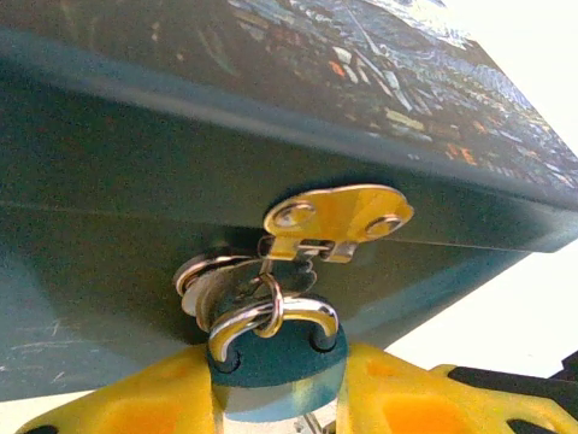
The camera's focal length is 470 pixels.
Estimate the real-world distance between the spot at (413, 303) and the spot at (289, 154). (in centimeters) roughly 7.6 centimeters
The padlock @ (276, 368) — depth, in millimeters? roughly 78 millimeters
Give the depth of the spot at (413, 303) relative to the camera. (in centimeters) roughly 11.3 centimeters
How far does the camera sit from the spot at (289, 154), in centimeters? roughly 4.8 centimeters
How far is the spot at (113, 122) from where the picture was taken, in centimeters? roughly 3.8 centimeters
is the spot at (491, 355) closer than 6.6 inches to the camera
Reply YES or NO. NO
